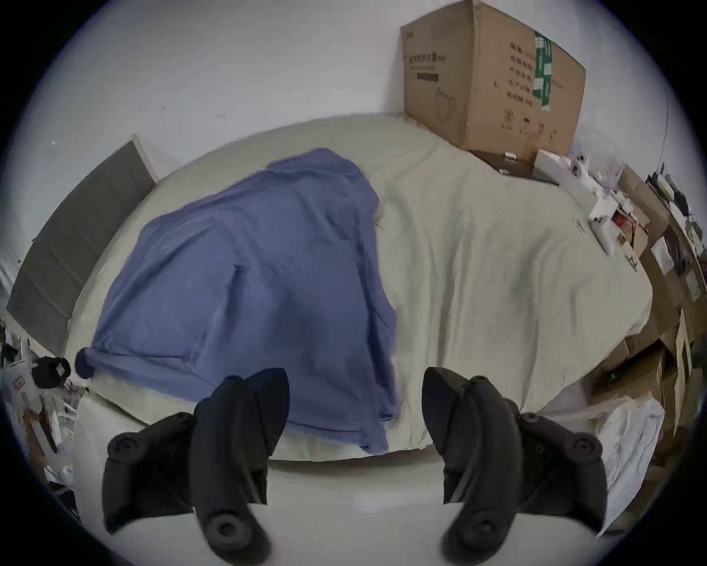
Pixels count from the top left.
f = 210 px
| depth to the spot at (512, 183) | 35.5 centimeters |
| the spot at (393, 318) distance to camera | 20.1 centimeters |
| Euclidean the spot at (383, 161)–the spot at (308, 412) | 47.0 centimeters |
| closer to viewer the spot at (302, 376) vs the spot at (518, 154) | the spot at (302, 376) |
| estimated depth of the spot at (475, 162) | 41.5 centimeters |
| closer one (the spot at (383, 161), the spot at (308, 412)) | the spot at (308, 412) |
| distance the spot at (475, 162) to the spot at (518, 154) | 27.2 centimeters |
